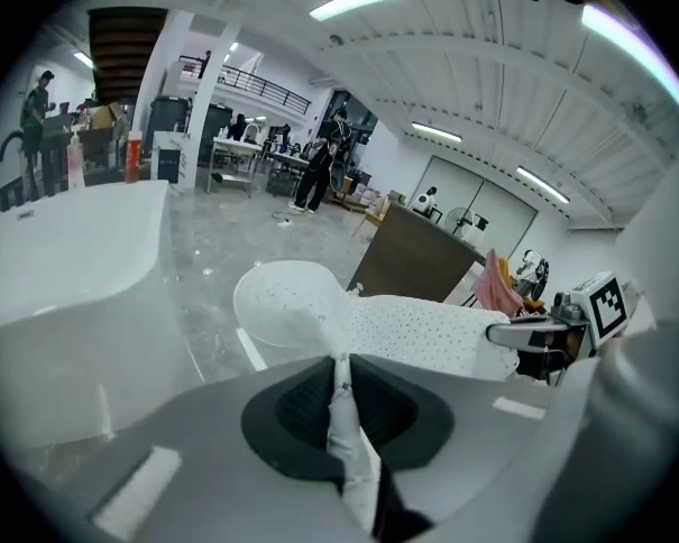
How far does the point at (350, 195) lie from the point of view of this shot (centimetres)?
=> 513.2
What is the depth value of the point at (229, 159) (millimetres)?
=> 2456
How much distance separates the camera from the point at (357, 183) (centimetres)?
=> 519.3
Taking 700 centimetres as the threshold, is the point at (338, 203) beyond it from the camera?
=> no
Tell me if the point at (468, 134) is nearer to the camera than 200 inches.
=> yes
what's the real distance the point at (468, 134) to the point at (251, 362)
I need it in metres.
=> 5.173
